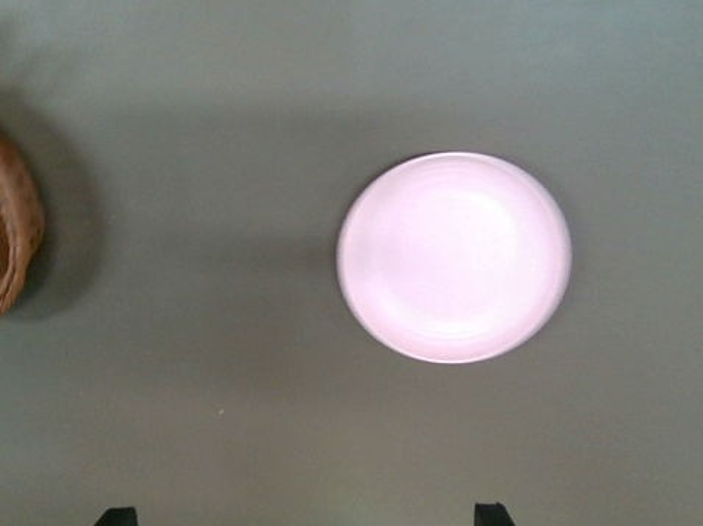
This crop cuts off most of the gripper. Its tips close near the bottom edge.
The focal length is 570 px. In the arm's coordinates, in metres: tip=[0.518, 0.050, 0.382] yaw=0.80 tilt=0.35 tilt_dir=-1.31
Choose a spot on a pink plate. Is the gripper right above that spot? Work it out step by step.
Pink plate: at (455, 257)
Going straight down, the gripper lands at: (404, 209)
Offset right in the image ≈ 0.046 m
Offset up in the image ≈ -0.043 m
Image right, in the arm's axes = (cos(yaw), sin(yaw)) = (cos(0.80), sin(0.80)) = (0.697, 0.717)
Image up, in the arm's axes = (-sin(yaw), cos(yaw)) = (-0.717, 0.697)
Move = offset right × image right + offset up × image up = 0.046 × (0.697, 0.717) + (-0.043) × (-0.717, 0.697) = (0.063, 0.003) m
New position = tip + move = (0.518, 0.050) + (0.063, 0.003) = (0.581, 0.053) m
Length of the move = √(0.063² + 0.003²) = 0.063 m
Lined up (within 0.02 m)? 0.063 ≥ 0.02, so no
